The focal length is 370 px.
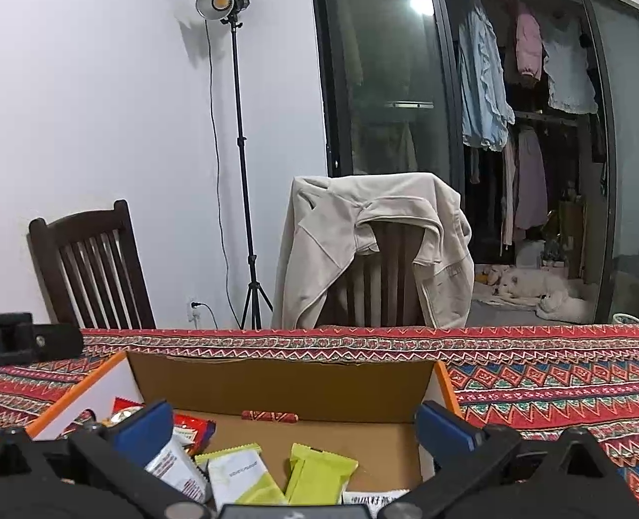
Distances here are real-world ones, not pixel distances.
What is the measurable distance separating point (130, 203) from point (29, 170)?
0.430 meters

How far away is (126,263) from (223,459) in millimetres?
940

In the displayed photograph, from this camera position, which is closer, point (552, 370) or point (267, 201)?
point (552, 370)

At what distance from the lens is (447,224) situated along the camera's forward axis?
996 mm

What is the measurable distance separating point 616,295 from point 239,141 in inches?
93.48

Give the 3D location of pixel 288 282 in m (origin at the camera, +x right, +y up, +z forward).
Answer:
(-0.090, -0.066, 1.068)

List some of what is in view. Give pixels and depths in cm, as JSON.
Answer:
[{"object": "red patterned tablecloth", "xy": [596, 390], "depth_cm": 33.2}, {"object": "open cardboard box", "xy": [280, 385], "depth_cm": 33.3}, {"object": "beige jacket", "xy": [370, 239], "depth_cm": 104.9}]

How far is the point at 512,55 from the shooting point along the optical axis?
206.2 centimetres

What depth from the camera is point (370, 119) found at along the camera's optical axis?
1824 millimetres

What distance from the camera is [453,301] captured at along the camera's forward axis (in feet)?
3.377

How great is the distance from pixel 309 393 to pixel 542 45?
9.174ft

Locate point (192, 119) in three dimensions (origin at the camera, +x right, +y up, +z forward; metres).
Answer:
(-0.538, 0.630, 1.482)

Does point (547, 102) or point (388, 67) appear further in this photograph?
point (547, 102)

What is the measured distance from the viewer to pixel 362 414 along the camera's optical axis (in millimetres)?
328

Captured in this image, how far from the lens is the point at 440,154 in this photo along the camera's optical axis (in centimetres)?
180.0

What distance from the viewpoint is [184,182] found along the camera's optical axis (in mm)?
1417

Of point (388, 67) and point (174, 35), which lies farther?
point (388, 67)

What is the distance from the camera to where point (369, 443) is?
300 millimetres
